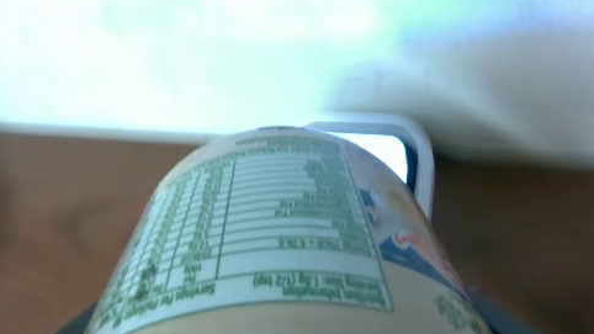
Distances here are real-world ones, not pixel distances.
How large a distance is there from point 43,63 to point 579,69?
36.8 cm

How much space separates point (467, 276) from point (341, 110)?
5.32 inches

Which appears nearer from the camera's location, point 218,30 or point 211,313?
point 211,313

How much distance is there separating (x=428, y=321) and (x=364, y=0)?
7.01 inches

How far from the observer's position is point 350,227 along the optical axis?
0.06 metres

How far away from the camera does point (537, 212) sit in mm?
273

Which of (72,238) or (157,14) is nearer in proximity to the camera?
(157,14)

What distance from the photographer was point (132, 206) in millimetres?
358

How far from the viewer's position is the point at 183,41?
0.25 metres

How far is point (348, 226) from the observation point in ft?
0.20

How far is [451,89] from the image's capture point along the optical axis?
23.5 centimetres

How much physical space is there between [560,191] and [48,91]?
16.67 inches

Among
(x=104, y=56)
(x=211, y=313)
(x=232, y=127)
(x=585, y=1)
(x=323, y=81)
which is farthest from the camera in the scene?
(x=232, y=127)

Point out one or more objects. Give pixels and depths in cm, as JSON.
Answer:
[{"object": "labelled tub", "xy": [287, 269], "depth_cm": 5.3}]

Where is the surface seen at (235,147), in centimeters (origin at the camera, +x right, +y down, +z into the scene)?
(-1.3, -0.4, 8.2)

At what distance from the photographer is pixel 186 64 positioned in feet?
0.90

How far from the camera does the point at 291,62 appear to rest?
0.25 m

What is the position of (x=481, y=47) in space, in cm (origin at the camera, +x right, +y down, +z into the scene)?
(9.2, -6.0, 20.5)
